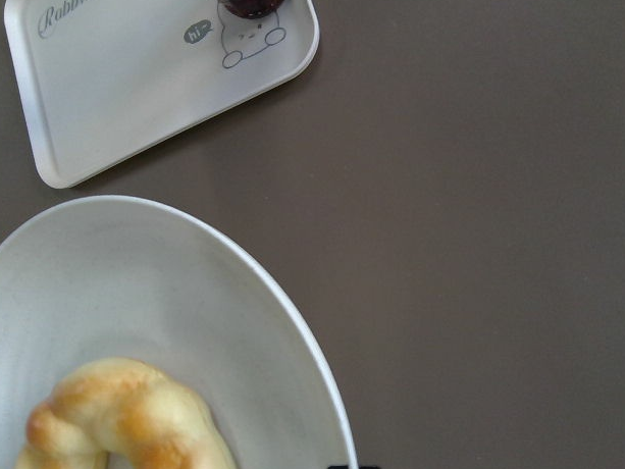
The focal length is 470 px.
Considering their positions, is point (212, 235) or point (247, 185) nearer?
point (212, 235)

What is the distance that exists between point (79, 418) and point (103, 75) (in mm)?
355

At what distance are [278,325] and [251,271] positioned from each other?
0.021 m

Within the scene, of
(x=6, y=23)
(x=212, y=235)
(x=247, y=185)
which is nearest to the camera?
(x=212, y=235)

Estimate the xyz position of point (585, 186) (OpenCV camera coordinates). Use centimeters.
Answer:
(16.6, -2.9, 28.6)

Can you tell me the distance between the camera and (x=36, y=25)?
18.64 inches

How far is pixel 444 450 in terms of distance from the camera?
0.319 metres

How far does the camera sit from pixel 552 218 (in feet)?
0.961

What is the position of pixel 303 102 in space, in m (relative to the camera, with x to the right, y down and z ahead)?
(-0.007, -0.101, 0.361)

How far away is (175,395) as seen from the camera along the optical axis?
0.174 metres

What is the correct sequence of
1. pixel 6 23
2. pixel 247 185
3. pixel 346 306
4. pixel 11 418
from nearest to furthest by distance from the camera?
pixel 11 418 → pixel 346 306 → pixel 247 185 → pixel 6 23

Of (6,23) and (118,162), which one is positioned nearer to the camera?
(118,162)

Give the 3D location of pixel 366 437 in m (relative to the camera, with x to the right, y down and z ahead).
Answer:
(0.039, 0.147, 0.340)

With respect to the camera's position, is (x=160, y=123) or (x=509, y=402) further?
(x=160, y=123)

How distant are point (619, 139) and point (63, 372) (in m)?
0.319

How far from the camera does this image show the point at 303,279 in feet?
1.184

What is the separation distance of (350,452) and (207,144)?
305 mm

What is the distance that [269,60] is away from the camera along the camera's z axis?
14.66 inches

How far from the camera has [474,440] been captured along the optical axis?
0.312m

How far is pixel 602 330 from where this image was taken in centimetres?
28.2

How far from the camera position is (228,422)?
176 mm

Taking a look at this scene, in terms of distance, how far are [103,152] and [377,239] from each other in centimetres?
27.1

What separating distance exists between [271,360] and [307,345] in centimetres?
1.8
